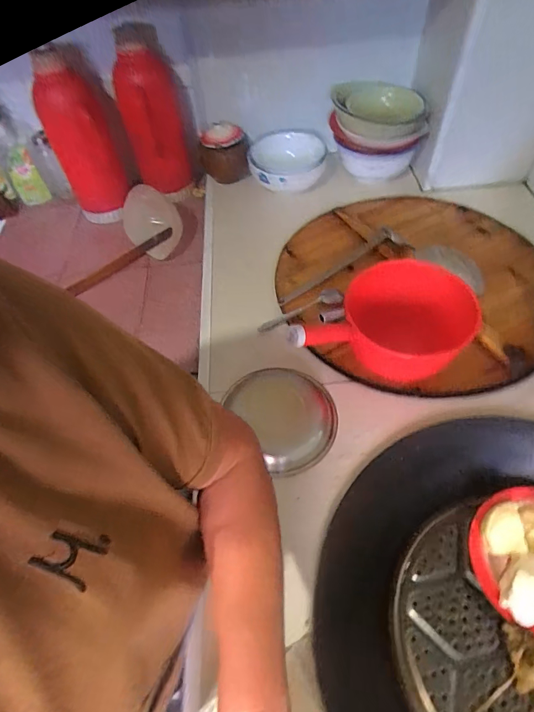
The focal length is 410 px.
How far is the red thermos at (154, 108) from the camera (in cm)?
96.9
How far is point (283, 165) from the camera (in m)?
0.96
